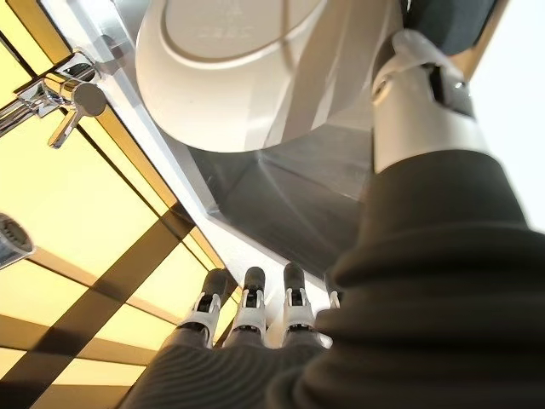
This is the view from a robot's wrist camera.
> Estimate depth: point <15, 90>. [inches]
13.6
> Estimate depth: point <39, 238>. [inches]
18.8
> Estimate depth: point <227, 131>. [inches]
6.5
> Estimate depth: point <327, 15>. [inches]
5.6
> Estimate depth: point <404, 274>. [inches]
2.0
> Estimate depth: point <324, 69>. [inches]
5.8
